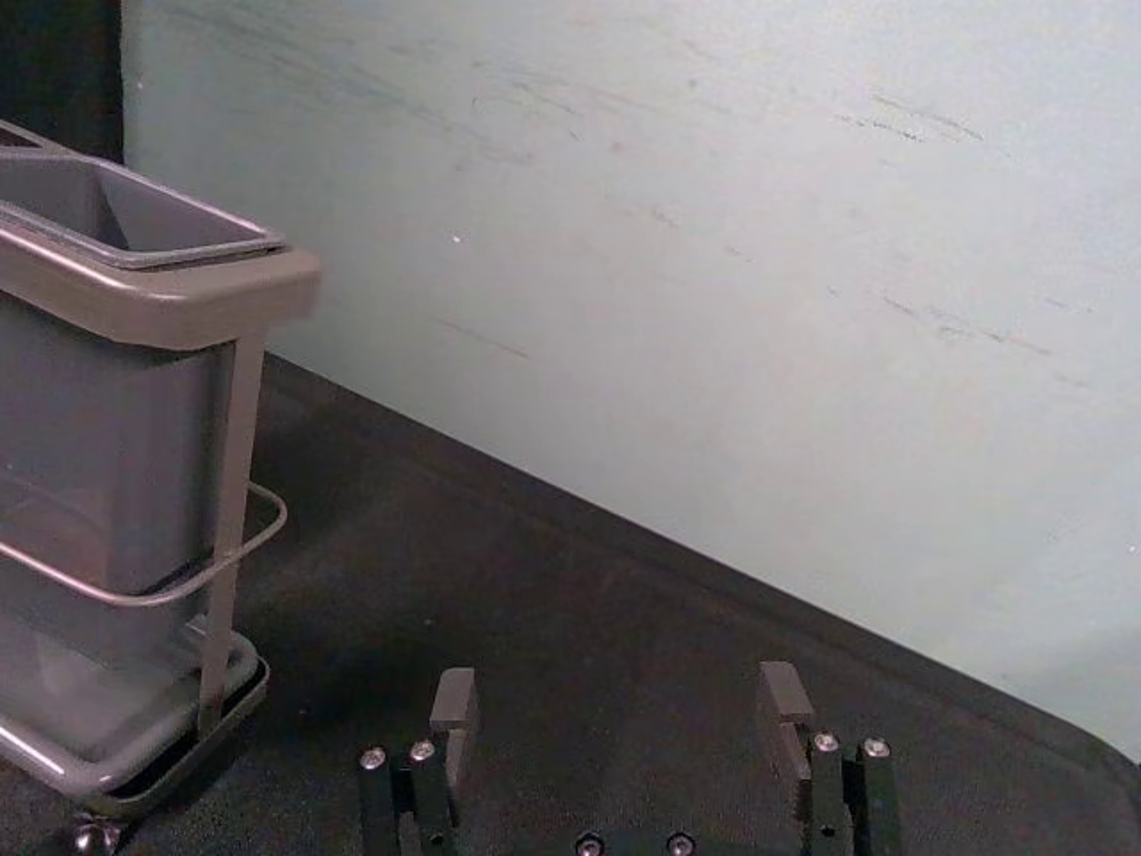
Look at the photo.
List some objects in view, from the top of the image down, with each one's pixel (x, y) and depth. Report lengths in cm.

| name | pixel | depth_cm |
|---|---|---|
| gray plastic bin | [125, 296] | 12.7 |
| gray metal rolling cart | [136, 314] | 12.9 |

